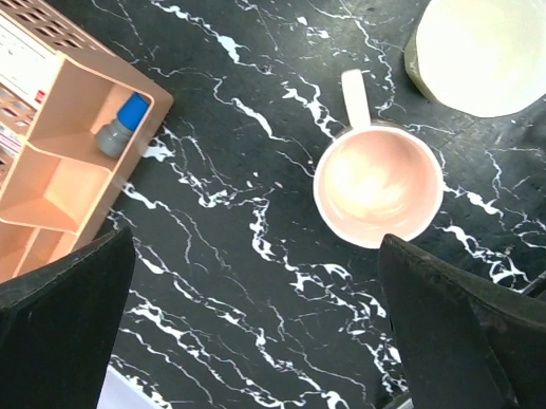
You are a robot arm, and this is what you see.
(1) I'd like the distance from the camera to the surface at (342,218).
(a) 12.5 inches
(b) 19.6 inches
(c) 8.0 inches
Solution: (a)
(2) From where this photo was taken, how far away is the surface at (170,369)?
(a) 19.0 inches
(b) 13.4 inches
(c) 9.5 inches
Solution: (a)
(3) Say the depth of the surface at (473,355).
(a) 3.3 inches
(b) 1.8 inches
(c) 6.0 inches
(d) 1.0 inches
Solution: (a)
(4) Let me know the depth of the surface at (3,1).
(a) 5.1 inches
(b) 8.1 inches
(c) 3.2 inches
(d) 13.0 inches
Solution: (d)
